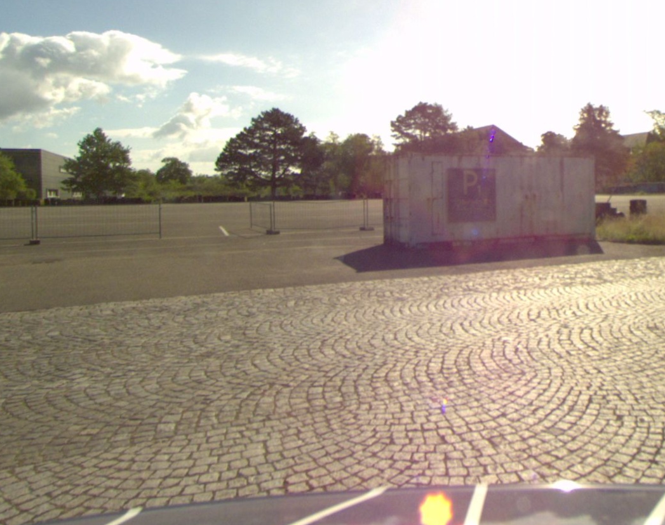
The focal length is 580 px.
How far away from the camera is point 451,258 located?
14.2 metres

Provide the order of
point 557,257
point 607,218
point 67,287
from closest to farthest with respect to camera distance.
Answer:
point 67,287, point 557,257, point 607,218

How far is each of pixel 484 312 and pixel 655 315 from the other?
2343 millimetres

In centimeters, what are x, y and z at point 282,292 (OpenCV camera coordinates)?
(-71, 49, 1081)

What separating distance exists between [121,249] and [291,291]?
9.99 meters

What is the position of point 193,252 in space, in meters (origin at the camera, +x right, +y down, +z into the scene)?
(-3.54, -0.34, 17.61)

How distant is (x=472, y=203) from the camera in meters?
15.5

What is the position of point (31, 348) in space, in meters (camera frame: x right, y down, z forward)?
(-3.24, 0.92, 7.92)

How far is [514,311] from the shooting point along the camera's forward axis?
8.01 m

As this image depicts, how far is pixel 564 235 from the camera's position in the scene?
16212 millimetres

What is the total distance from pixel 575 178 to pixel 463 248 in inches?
165

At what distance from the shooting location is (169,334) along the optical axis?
8.10 m

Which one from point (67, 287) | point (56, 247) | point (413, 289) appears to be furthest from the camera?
point (56, 247)

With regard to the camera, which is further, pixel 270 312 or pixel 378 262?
pixel 378 262

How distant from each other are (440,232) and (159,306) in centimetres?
773

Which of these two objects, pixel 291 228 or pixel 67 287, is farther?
pixel 291 228

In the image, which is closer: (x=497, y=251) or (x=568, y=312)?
(x=568, y=312)

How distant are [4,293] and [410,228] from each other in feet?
27.4

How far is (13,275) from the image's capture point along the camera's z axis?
14.5 metres

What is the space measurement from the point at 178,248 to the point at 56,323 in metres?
9.71

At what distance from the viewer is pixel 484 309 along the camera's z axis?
824 cm

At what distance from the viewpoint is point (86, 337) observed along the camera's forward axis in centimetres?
838

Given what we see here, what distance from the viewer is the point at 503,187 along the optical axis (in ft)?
51.5
